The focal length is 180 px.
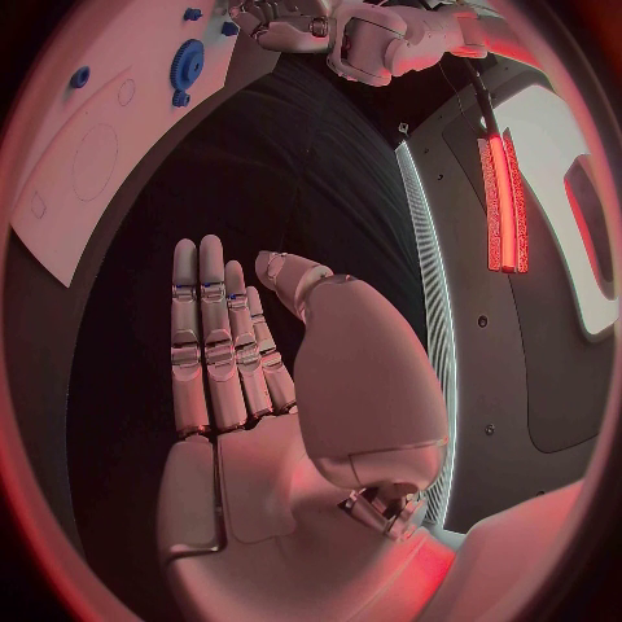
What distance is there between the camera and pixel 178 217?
45.2cm

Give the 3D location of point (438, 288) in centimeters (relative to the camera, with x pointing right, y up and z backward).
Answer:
(106.0, 14.7, -116.7)

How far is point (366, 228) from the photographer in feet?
3.18

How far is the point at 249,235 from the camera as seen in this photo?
586 millimetres

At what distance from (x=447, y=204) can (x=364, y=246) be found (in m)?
1.15

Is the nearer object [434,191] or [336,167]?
[336,167]

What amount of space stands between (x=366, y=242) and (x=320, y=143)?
0.63 m

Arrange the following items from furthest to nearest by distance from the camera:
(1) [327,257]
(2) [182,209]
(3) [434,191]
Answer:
(3) [434,191]
(1) [327,257]
(2) [182,209]

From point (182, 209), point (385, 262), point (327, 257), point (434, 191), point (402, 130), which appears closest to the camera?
point (182, 209)

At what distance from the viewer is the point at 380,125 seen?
178.2 centimetres

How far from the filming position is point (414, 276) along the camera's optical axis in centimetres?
117.9

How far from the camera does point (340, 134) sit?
1.14 meters

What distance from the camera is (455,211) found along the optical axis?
1123 millimetres

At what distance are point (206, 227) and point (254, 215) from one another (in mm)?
186

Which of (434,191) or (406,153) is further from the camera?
(406,153)

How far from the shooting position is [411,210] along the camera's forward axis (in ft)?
4.79

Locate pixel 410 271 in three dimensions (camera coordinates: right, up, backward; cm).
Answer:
(77.1, 23.7, -116.0)

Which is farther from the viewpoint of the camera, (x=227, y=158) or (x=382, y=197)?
(x=382, y=197)

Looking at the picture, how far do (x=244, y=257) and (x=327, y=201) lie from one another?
0.53 m

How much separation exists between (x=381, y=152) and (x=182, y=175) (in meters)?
1.98

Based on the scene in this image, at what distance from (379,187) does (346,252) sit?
0.80m

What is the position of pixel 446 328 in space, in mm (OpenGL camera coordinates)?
(1054, -105, -1070)

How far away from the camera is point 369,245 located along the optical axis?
3.117 feet
